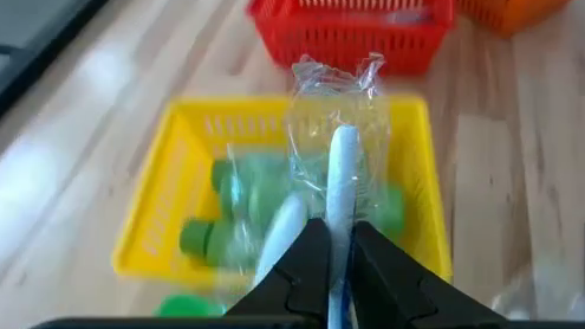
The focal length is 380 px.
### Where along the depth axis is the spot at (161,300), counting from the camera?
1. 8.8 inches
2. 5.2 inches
1. 8.8 inches

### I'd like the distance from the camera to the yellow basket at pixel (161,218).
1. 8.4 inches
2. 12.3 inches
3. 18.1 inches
1. 8.4 inches

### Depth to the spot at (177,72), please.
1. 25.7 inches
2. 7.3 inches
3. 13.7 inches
3. 13.7 inches

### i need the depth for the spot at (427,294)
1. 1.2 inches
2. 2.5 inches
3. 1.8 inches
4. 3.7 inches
2. 2.5 inches

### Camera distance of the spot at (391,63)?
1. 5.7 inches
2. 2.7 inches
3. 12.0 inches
3. 12.0 inches

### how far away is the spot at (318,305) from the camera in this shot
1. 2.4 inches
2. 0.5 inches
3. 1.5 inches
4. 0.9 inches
1. 2.4 inches

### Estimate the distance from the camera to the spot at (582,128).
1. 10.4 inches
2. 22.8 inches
1. 10.4 inches

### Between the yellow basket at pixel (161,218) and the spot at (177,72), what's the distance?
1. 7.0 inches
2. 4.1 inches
1. 7.0 inches

